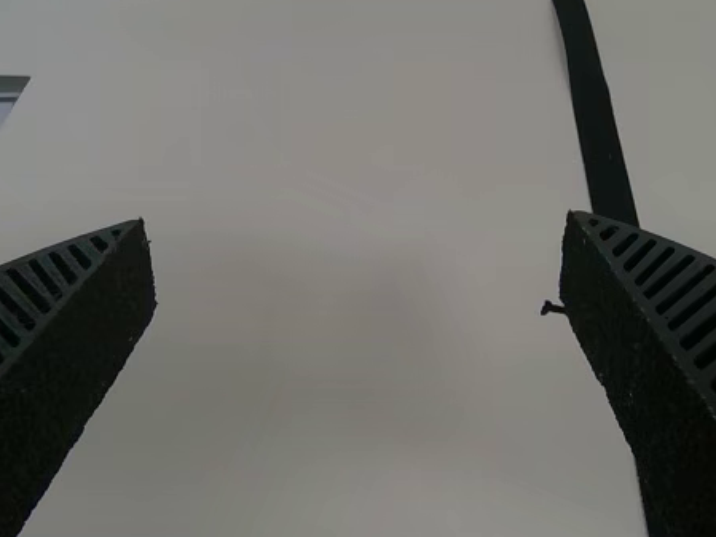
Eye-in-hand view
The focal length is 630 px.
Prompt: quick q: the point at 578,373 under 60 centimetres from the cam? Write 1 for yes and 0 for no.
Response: 1

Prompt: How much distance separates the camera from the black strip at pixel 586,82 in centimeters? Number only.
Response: 39.6

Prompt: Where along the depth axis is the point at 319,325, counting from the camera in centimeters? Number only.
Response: 30.7

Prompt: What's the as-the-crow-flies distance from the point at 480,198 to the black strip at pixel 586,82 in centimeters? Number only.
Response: 12.5

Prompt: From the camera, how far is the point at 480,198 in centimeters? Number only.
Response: 34.7

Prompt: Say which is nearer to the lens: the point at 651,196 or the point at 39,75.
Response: point at 651,196

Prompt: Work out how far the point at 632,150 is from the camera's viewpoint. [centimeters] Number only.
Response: 36.1

